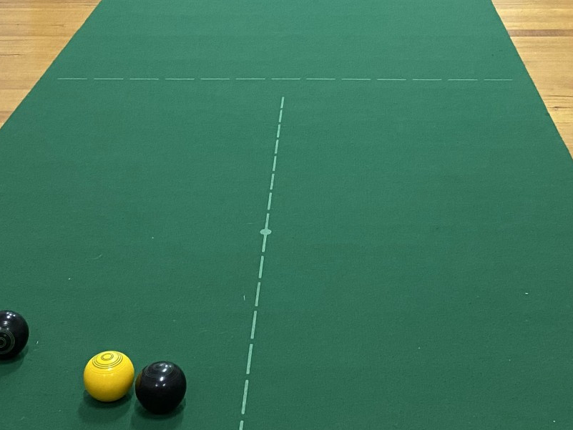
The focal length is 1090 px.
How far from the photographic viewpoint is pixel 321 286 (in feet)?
8.32

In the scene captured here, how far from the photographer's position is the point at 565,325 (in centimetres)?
238

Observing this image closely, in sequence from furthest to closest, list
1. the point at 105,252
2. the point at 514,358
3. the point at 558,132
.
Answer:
1. the point at 558,132
2. the point at 105,252
3. the point at 514,358

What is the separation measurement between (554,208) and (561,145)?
1.44 ft

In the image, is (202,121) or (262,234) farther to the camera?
(202,121)

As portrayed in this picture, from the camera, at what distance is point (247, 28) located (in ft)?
14.3

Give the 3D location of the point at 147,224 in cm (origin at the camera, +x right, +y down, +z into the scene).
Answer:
(-36, 2, 283)

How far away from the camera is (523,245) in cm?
270

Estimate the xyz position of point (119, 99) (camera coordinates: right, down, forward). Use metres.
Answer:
(-0.57, -0.39, 3.67)

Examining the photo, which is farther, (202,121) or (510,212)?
(202,121)

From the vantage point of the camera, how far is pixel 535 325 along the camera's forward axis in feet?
7.81

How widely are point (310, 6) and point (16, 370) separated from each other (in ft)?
9.01

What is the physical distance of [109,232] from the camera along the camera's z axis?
279cm

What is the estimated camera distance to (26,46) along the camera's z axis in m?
4.22

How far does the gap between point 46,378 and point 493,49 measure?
245 centimetres

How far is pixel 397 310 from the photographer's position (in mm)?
2442

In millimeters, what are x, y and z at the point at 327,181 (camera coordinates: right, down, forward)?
(116, -95, 3041)

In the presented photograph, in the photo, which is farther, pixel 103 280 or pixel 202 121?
pixel 202 121

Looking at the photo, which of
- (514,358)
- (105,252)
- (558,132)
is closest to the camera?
(514,358)

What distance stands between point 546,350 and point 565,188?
0.82 metres

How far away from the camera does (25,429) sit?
2.10m

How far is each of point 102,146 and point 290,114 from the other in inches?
24.1

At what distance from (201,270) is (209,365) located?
1.28 ft
